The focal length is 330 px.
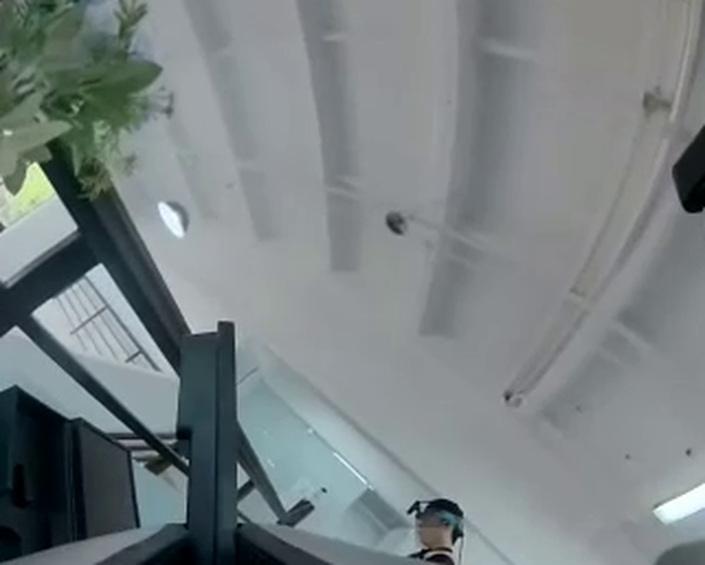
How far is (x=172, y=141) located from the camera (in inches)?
174.98

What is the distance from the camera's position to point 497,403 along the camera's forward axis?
350.8 centimetres

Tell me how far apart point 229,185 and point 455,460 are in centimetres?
431.6

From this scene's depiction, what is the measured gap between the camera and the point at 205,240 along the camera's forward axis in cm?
499.5

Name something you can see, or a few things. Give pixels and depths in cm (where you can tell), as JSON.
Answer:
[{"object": "green plant", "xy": [62, 64], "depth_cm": 15.5}, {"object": "handset", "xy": [207, 449]}]

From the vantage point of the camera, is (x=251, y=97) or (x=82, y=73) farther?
(x=251, y=97)

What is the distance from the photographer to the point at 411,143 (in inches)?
118.80

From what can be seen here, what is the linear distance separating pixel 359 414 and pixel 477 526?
1.563 m

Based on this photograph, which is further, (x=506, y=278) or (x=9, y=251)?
(x=9, y=251)

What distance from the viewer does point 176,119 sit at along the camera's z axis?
13.604 ft

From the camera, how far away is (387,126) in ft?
10.100

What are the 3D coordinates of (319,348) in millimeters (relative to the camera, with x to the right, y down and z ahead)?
(-356, 753, 3845)

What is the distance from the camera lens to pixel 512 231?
2851mm

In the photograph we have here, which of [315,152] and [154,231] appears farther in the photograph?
[154,231]

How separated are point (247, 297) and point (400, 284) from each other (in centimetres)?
196.8

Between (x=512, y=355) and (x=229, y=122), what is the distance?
4.063 metres

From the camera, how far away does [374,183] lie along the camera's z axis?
3516 mm

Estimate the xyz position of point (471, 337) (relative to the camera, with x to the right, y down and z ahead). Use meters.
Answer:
(1.236, 0.526, 3.592)
